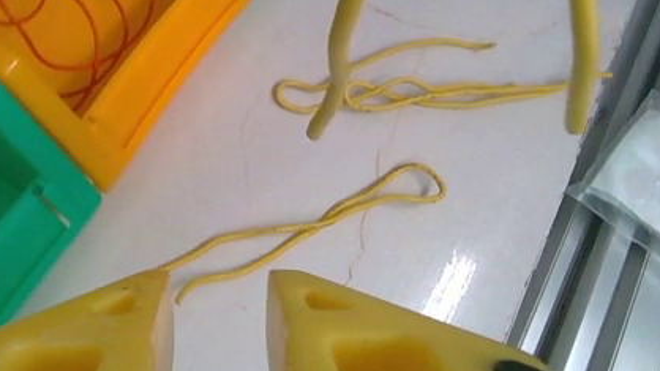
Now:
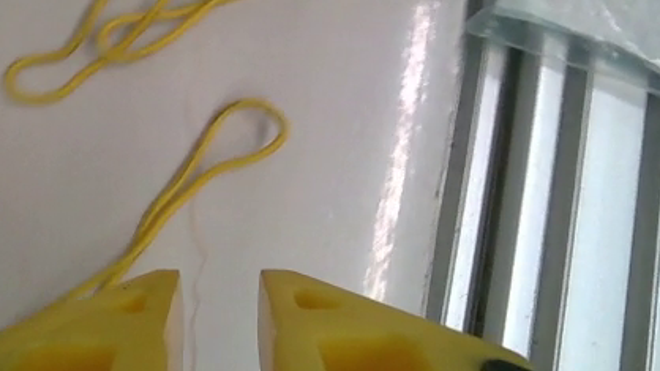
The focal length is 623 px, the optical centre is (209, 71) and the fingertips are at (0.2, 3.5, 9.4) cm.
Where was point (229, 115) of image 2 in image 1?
[408, 170]
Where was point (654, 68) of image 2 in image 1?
out of view
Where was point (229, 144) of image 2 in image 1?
[403, 186]
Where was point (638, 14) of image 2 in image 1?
out of view
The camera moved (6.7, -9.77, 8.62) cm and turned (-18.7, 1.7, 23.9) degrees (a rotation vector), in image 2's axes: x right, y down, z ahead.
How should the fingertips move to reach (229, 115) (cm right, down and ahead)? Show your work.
Match in image 1: (408, 170)
Lens distortion: small
Corrected for the turn = (408, 170) rotated by (18.7, -1.7, -23.9) degrees = (373, -117)
Parallax in y = -117 - 115 = -232 px
Pixels from centre = -117 - 71 = -188 px
Depth = (focal length × move down - pixels from centre × move ahead) / parallax = (623 × (-9.77) - (-188) × 8.62) / (-232) = (-6086.71 - (-1620.56)) / (-232) = -4466.15 / (-232) = 19.3 cm
Right of the camera = (x - centre x) × depth / focal length = (229 - 209) × 19.3 / 623 = 0.6 cm
Down from the camera = (y - centre y) × depth / focal length = (115 - 71) × 19.3 / 623 = 1.4 cm
From the fingertips = (right, down, depth) - fingertips = (0.6, 1.4, 19.3) - (0.2, 3.5, 9.4) = (0.4, -2.1, 9.9) cm
Would the fingertips close on that exact spot? no
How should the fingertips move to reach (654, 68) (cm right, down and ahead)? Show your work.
Match in image 1: out of view, so can't triangulate
Depth by eye ≈ 20.4 cm
Right of the camera ≈ 14.8 cm
Down from the camera ≈ -0.1 cm
From the fingertips = (right, down, depth) - fingertips = (14.8, -0.1, 20.4) - (0.2, 3.5, 9.4) = (14.6, -3.6, 11.0) cm
Would the fingertips close on that exact spot? no
